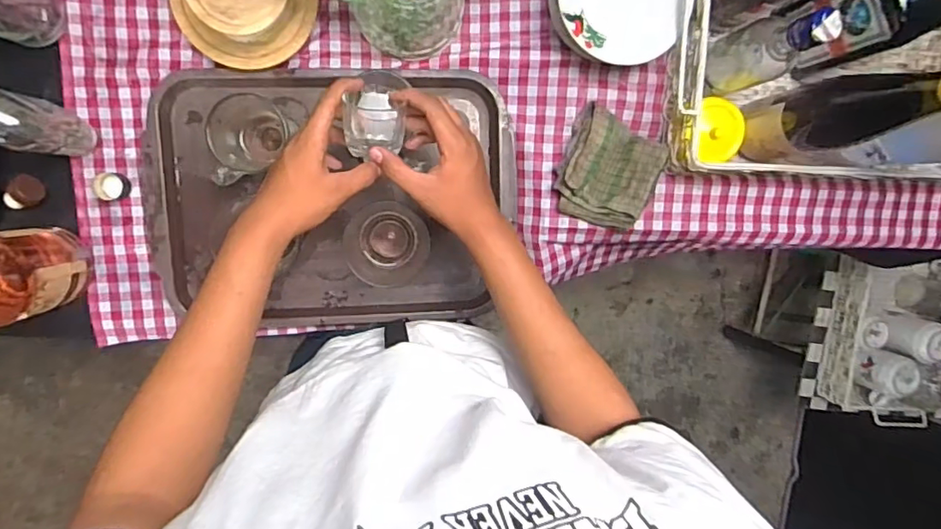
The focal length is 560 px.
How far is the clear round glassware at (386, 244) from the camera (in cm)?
69.3
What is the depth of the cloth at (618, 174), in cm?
68.5
